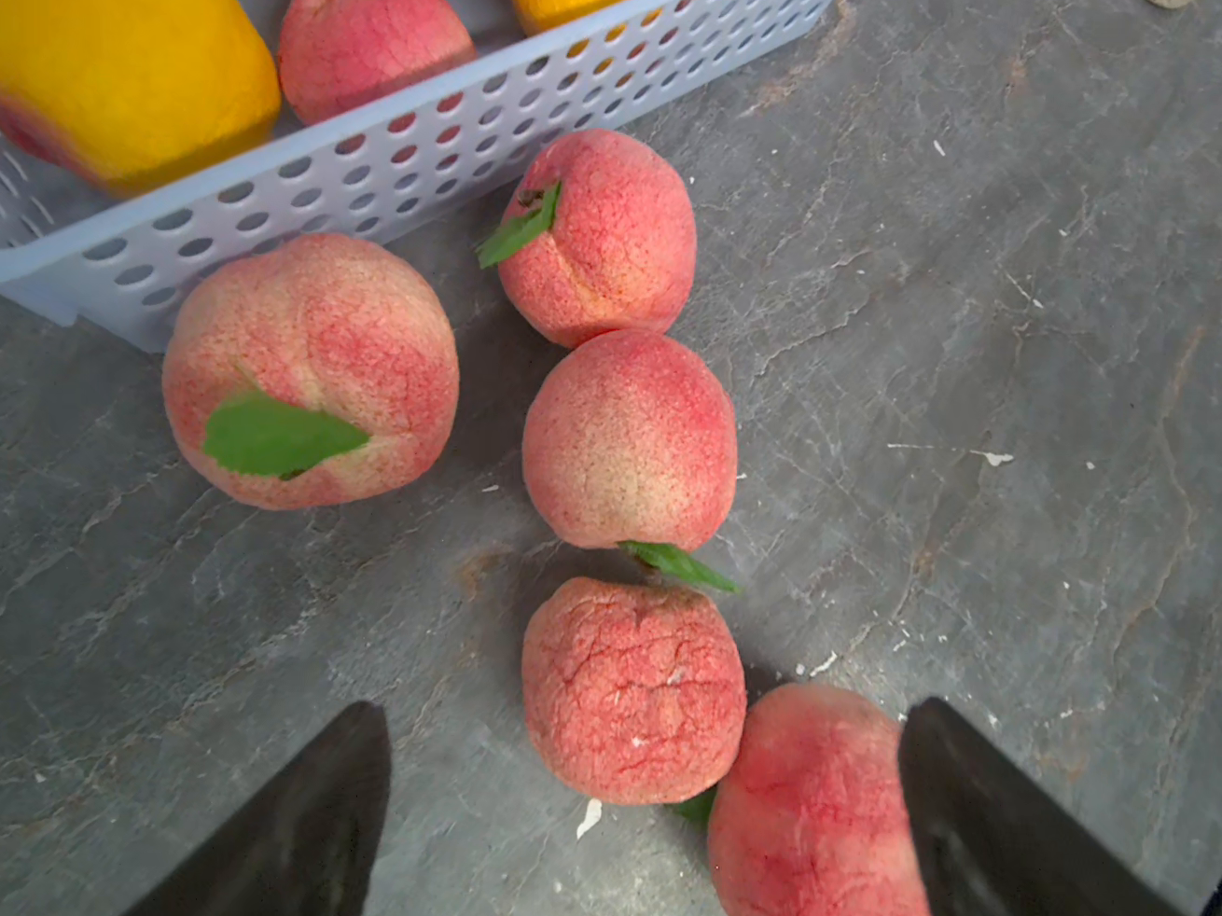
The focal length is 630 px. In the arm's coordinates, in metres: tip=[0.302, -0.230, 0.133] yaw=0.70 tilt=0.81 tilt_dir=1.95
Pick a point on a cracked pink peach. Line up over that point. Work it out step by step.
Cracked pink peach: pixel (632, 687)
Where the gripper would land: (547, 659)
Gap right in the picture ~ 0.023 m
Gap up in the picture ~ -0.007 m
Picture right, in the arm's axes = (cos(yaw), sin(yaw)) = (cos(0.70), sin(0.70)) = (0.765, 0.644)
Picture up, in the arm's axes = (-sin(yaw), cos(yaw)) = (-0.644, 0.765)
Move = gap right * picture right + gap up * picture up = 0.023 * (0.765, 0.644) + (-0.007) * (-0.644, 0.765) = (0.022, 0.009) m
Target = tip + move = (0.302, -0.230) + (0.022, 0.009) = (0.324, -0.221) m
Length of the move = sqrt(0.022**2 + 0.009**2) = 0.024 m
Lined up to begin with (within 0.02 m)? 0.024 >= 0.02, so no
